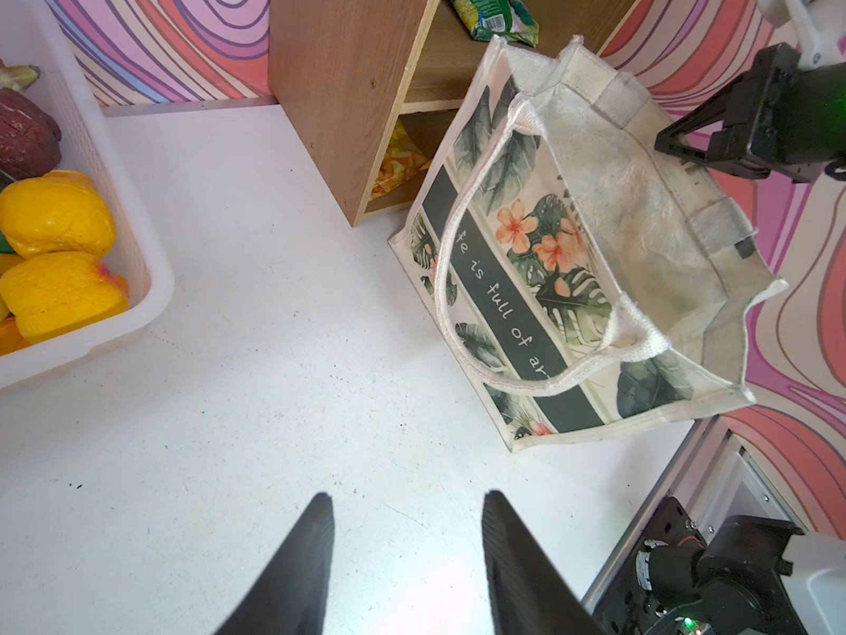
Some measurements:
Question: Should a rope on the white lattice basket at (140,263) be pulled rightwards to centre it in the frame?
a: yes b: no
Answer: a

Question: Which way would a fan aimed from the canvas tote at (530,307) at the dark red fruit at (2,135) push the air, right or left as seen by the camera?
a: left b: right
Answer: a

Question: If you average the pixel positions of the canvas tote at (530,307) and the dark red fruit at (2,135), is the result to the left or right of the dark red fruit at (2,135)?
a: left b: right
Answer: b

